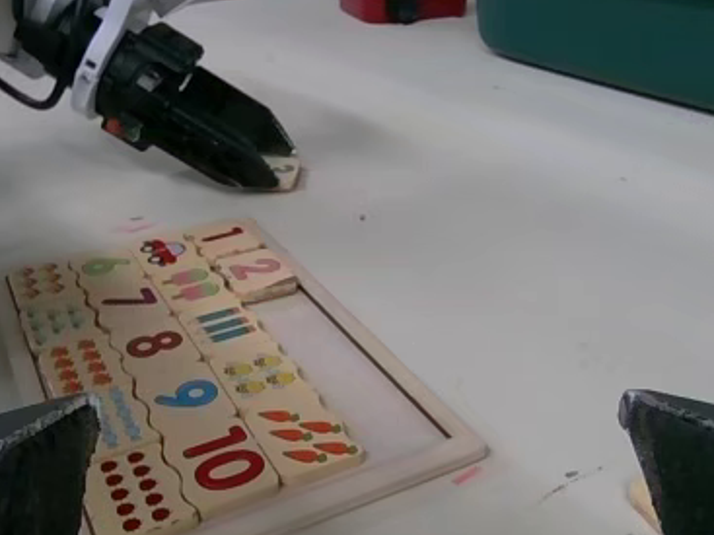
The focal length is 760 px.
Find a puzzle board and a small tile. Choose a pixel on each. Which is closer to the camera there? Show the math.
Puzzle board: at (259, 417), depth ≈ 25.2 cm
Small tile: at (259, 275), depth ≈ 32.9 cm
Depths: 25.2 < 32.9
Closer: puzzle board
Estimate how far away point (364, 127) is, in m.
0.488
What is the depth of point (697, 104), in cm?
47.4
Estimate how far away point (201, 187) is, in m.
0.422
